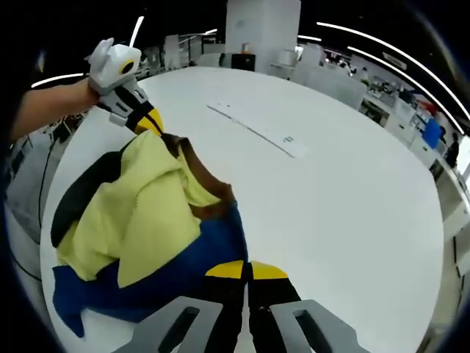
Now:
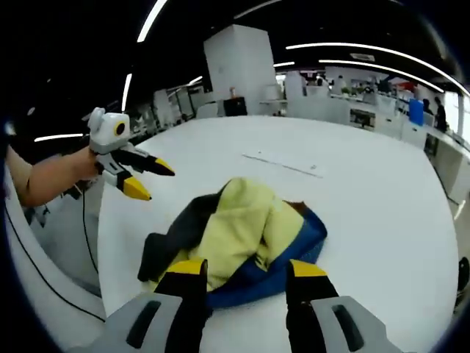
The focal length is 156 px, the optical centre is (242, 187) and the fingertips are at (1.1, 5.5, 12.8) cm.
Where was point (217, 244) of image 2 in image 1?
[89, 229]
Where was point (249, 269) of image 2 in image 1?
[112, 271]
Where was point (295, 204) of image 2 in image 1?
[220, 188]
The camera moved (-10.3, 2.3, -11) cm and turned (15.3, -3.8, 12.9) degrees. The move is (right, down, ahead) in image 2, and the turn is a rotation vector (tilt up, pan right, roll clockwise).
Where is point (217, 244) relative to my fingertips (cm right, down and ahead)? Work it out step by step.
Match in image 1: (89, 229)
Lens distortion: too large to triangulate
Depth ≈ 19.9 cm
Right of the camera ≈ -3.4 cm
Down from the camera ≈ 7.6 cm
From the fingertips = (right, down, depth) - fingertips = (-3.4, 7.6, 19.9) - (1.1, 5.5, 12.8) = (-4.5, 2.1, 7.1) cm
Is that point where the fingertips would close? no
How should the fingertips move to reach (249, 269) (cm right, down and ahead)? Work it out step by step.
Match in image 1: (112, 271)
Lens distortion: too large to triangulate
Depth ≈ 18.0 cm
Right of the camera ≈ 0.9 cm
Down from the camera ≈ 10.4 cm
From the fingertips = (right, down, depth) - fingertips = (0.9, 10.4, 18.0) - (1.1, 5.5, 12.8) = (-0.2, 4.9, 5.2) cm
Is that point where the fingertips would close? no
